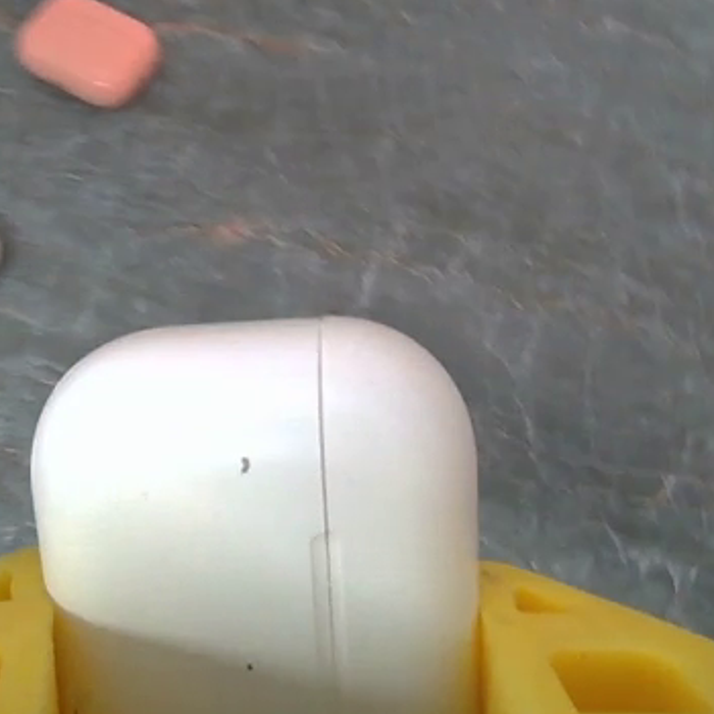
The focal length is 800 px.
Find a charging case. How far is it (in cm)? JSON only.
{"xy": [256, 486], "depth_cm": 7.1}
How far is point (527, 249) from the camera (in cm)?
33.2
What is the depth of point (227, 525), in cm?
7.2
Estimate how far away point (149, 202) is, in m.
0.34
